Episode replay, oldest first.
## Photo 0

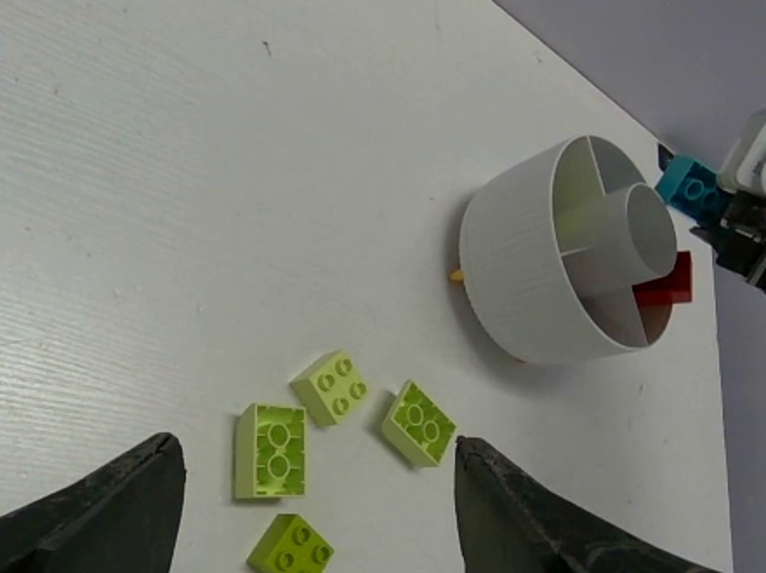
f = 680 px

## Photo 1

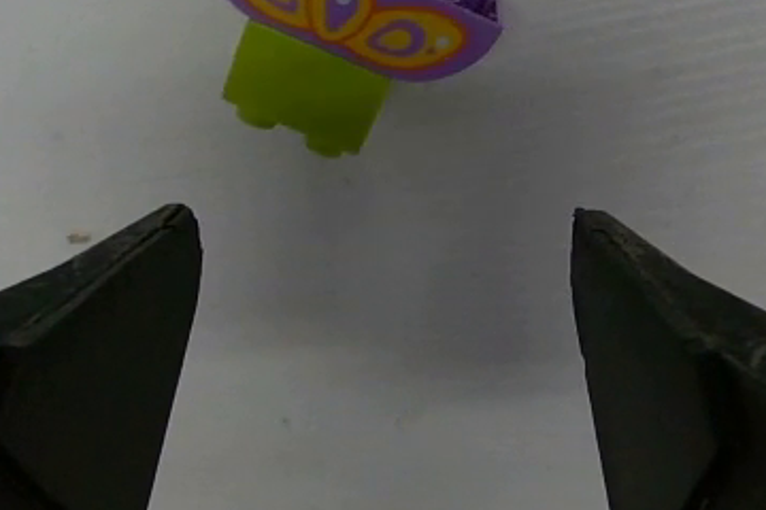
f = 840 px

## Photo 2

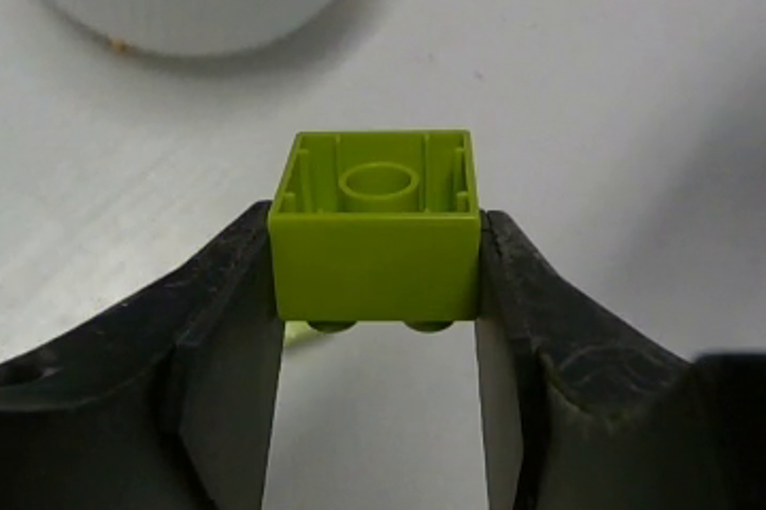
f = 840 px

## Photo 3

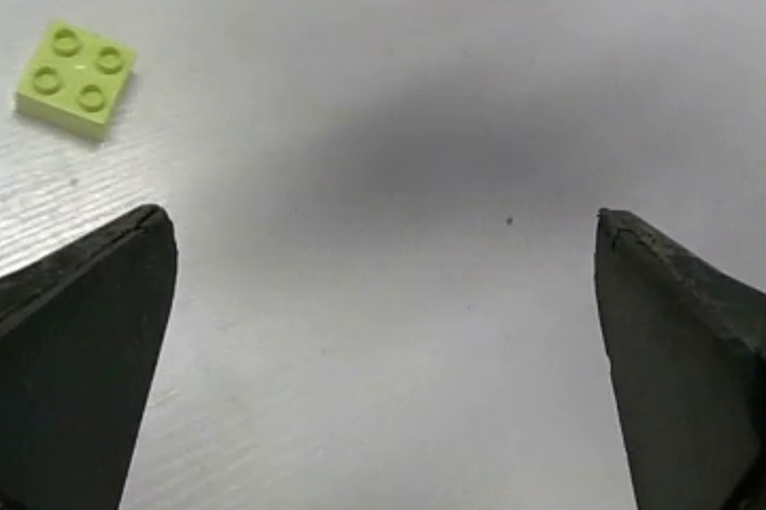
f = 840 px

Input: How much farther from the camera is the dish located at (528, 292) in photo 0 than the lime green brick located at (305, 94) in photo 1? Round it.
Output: 26 centimetres
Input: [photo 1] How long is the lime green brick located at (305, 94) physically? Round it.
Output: 3 centimetres
